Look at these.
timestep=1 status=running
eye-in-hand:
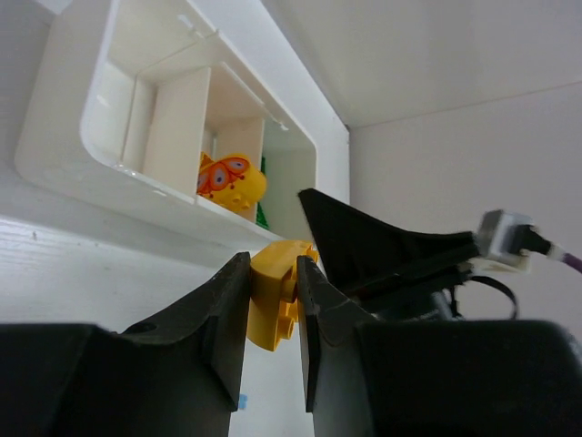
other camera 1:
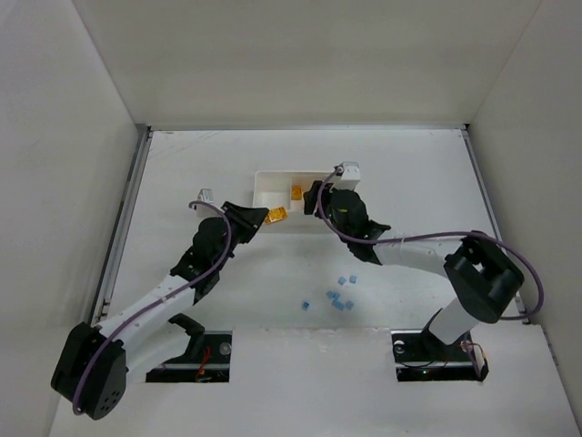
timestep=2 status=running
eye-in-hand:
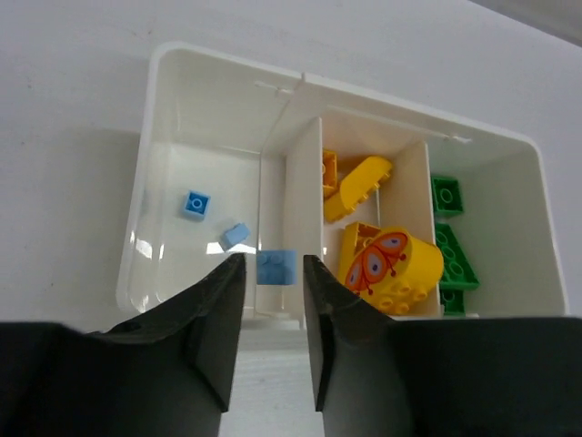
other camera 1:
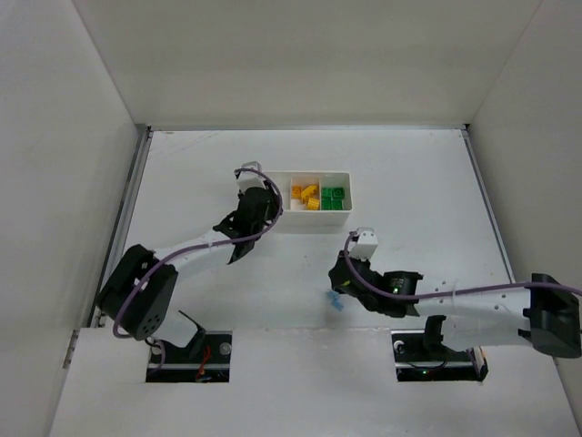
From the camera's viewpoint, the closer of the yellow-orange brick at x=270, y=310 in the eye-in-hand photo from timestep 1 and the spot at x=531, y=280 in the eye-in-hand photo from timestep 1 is the yellow-orange brick at x=270, y=310 in the eye-in-hand photo from timestep 1.
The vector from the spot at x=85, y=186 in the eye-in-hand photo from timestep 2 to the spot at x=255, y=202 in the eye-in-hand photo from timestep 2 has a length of 5 inches.
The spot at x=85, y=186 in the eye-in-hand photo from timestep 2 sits 9 inches from the camera.
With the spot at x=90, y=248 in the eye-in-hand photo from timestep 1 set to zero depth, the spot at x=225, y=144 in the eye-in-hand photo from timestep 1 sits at 5 inches.
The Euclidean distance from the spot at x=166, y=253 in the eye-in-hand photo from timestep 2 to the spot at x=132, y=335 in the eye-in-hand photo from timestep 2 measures 7 inches.
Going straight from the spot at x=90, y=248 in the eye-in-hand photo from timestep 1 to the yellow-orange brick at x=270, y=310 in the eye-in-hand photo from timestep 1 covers 7 inches.
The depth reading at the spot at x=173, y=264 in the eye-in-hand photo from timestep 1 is 13 inches.
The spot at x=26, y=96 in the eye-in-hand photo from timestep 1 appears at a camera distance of 9 inches.
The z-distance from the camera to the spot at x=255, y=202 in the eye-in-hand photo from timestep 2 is 11 inches.
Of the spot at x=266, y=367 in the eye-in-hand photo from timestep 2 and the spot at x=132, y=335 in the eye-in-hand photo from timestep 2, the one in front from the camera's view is the spot at x=132, y=335 in the eye-in-hand photo from timestep 2.
